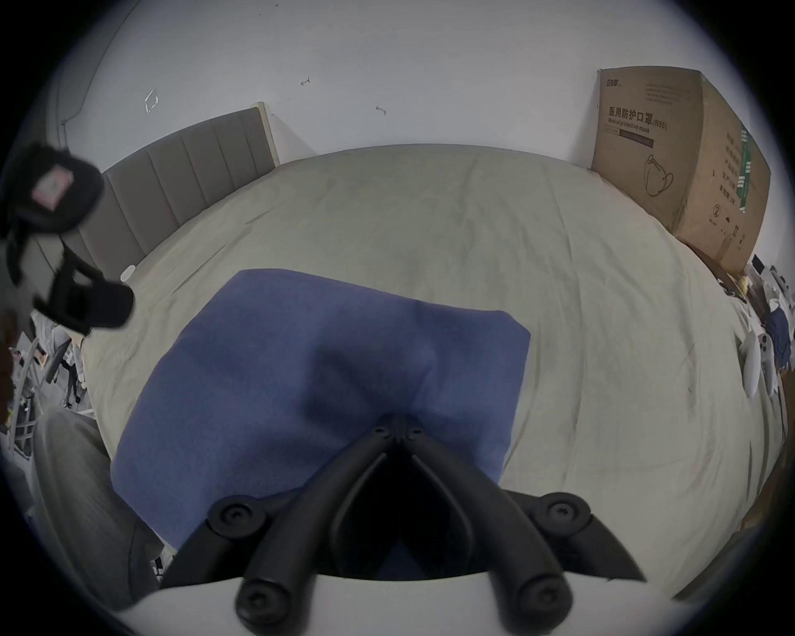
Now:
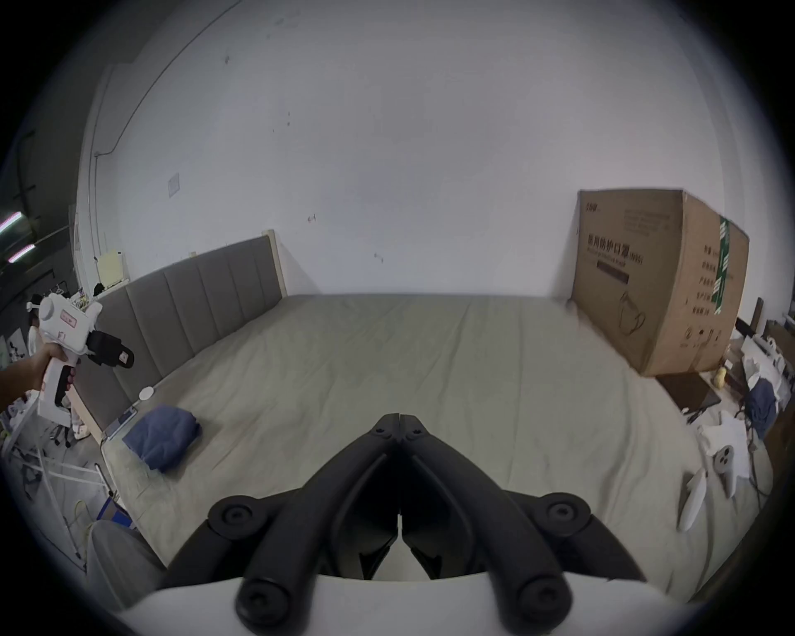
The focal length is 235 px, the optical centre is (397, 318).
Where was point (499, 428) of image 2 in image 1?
[540, 214]
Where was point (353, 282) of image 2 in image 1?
[353, 139]
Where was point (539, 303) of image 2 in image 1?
[559, 163]
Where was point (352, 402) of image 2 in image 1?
[353, 197]
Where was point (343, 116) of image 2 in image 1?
out of view
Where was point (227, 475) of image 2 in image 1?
[190, 292]
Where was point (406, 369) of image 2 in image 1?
[418, 175]
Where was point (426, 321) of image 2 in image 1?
[437, 155]
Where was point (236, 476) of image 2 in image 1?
[199, 288]
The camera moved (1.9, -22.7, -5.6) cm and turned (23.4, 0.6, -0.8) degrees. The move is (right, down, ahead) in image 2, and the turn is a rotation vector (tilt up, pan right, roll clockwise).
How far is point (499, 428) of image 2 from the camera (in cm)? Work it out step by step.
Match in image 1: (540, 214)
Lens distortion: too large to triangulate
Estimated depth ≈ 37.7 cm
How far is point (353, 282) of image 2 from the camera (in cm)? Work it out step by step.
Match in image 1: (353, 139)
Lens distortion: too large to triangulate
Estimated depth ≈ 117.2 cm
